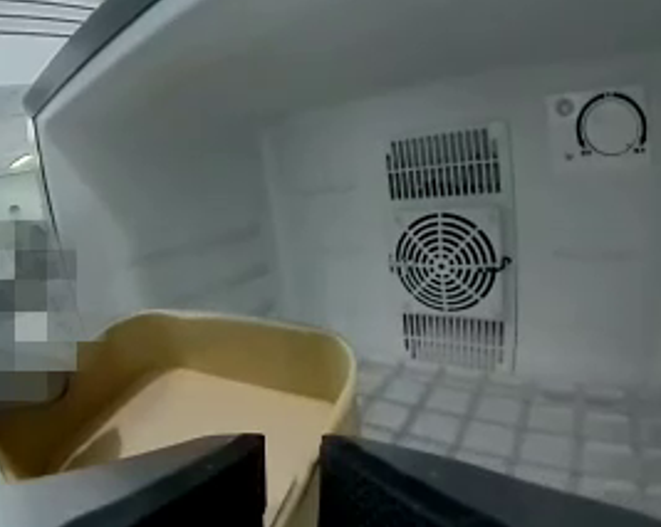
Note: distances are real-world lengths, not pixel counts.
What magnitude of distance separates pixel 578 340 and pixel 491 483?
23.2 centimetres

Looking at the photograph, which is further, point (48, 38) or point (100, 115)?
point (48, 38)

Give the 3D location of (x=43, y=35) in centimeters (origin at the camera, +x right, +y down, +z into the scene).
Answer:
(-270.1, -220.6, 262.5)

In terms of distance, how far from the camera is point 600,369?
0.814 feet

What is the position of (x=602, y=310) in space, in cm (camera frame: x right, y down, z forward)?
(19.4, 3.4, 23.9)

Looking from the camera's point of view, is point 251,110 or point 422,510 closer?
point 422,510

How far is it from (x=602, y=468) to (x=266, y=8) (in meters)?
0.272

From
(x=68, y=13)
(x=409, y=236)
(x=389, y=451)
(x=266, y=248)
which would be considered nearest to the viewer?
(x=389, y=451)

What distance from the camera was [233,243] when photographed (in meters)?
0.334

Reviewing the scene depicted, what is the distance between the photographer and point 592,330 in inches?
9.70

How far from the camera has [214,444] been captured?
0.317ft

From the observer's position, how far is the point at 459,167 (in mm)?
269

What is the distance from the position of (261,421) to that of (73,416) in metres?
0.098

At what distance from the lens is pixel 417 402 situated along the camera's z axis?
0.262 m

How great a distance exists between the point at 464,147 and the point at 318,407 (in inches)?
8.22

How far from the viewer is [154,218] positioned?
0.867 feet

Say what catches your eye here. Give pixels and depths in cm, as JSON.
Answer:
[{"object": "open fridge", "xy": [610, 280], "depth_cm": 23.1}]

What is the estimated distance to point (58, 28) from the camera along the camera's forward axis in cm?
278.4
